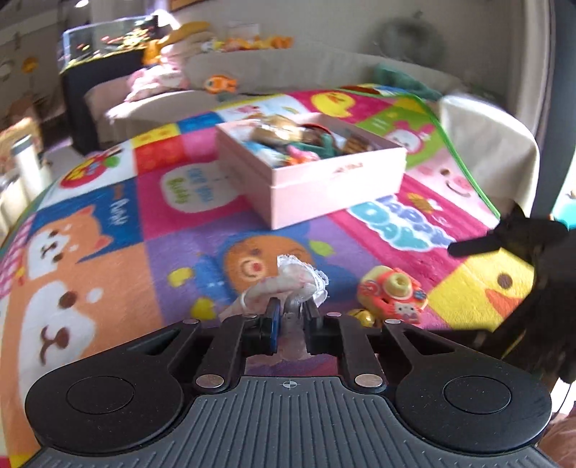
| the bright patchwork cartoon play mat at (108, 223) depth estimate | 28.0 centimeters |
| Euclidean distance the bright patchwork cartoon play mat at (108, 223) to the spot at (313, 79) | 123.7 centimeters |
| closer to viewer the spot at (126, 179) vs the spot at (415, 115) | the spot at (126, 179) |
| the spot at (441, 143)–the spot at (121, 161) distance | 61.2 centimeters |
